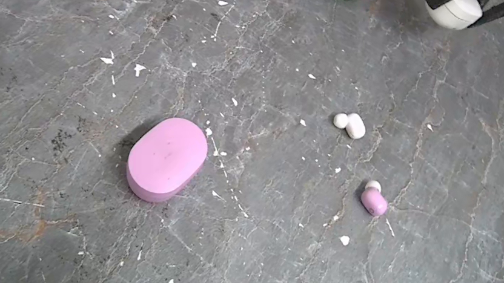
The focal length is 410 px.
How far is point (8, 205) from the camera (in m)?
0.252
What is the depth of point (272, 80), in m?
0.359
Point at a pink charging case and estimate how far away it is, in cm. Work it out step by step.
Location: (166, 158)
Endpoints: (133, 191), (198, 126)
Size in pixels = √((198 - 133)² + (191 - 126)²) = 92 px
Actual size ≈ 6.2 cm
Distance = focal length × actual size / size in pixels = 410 × 6.2 / 92 = 27.6 cm
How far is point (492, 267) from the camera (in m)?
0.344
